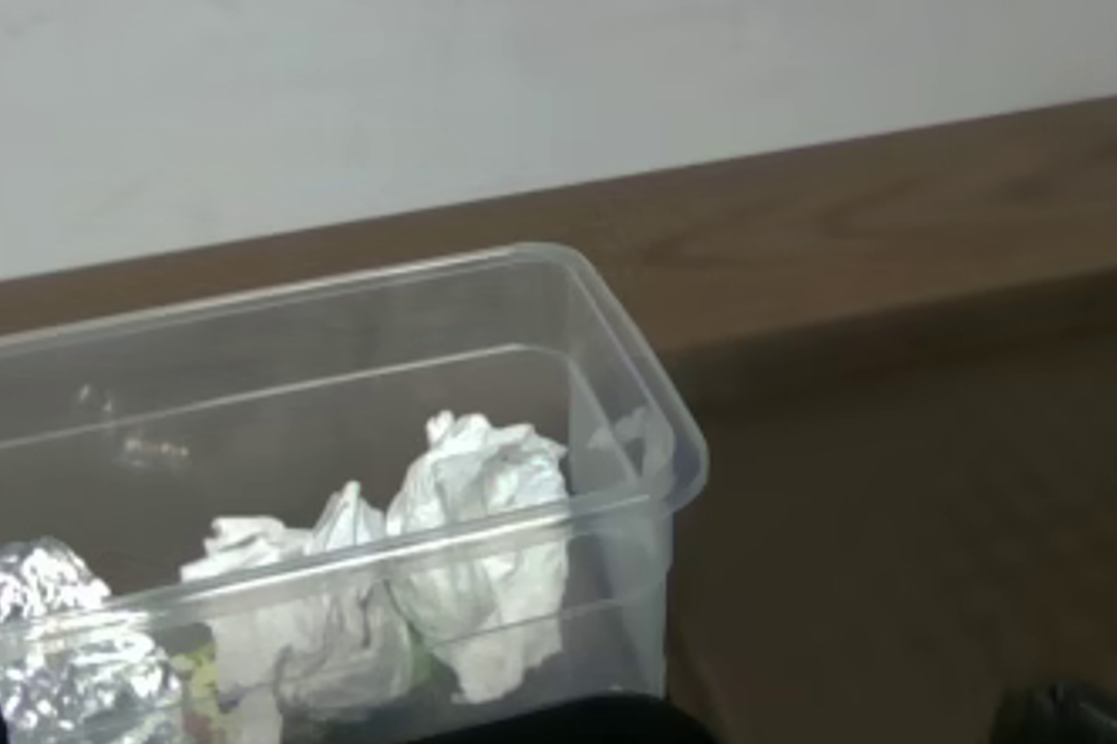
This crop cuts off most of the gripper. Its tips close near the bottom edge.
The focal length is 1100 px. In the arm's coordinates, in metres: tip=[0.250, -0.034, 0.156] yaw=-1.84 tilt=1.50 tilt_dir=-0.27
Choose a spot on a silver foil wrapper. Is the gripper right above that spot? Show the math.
Silver foil wrapper: pixel (79, 681)
Where the gripper would land: below the image
Error right in the image: about -0.094 m
Error up in the image: about 0.097 m
Image right, in the arm's axes = (cos(yaw), sin(yaw)) = (cos(-1.84), sin(-1.84)) = (-0.266, -0.964)
Image up, in the arm's axes = (-sin(yaw), cos(yaw)) = (0.964, -0.266)
Move = error right * image right + error up * image up = -0.094 * (-0.266, -0.964) + 0.097 * (0.964, -0.266) = (0.119, 0.065) m
Goal = tip + move = (0.250, -0.034) + (0.119, 0.065) = (0.369, 0.031) m
Distance to move = sqrt(0.119^2 + 0.065^2) = 0.136 m
Lined up (within 0.02 m)? 0.136 >= 0.02, so no
